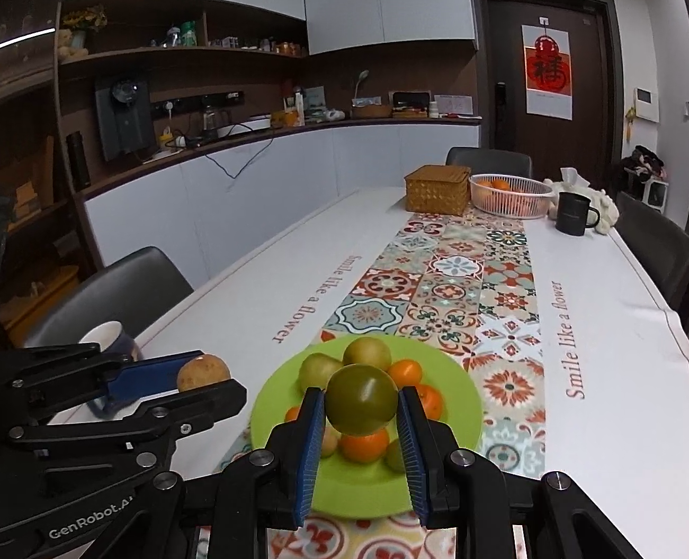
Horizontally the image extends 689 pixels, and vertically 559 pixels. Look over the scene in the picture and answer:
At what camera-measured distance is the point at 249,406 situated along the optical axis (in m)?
0.323

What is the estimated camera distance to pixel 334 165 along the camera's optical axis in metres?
1.969

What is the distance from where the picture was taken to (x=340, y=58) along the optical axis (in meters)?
1.897

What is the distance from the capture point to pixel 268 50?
1712 mm

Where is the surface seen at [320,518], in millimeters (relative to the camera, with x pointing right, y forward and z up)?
(-22, 208, -187)

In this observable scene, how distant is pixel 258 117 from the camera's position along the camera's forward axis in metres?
1.414

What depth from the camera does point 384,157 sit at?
6.145 ft

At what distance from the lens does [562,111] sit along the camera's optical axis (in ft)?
5.284

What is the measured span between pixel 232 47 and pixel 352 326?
166.5cm

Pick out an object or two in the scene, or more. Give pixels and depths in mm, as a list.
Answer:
- dark green round fruit (363,398): 108 mm

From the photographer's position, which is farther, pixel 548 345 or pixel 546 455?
pixel 548 345

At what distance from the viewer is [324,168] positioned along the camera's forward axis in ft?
6.167

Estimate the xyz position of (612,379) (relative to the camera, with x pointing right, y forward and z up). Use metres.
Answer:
(0.318, 0.277, -0.111)

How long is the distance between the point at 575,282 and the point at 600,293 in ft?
0.175

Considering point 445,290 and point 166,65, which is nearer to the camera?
point 445,290

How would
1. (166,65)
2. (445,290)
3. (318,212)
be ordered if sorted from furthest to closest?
(166,65) > (318,212) > (445,290)

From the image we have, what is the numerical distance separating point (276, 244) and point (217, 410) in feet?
2.111

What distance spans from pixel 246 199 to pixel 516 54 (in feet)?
6.367
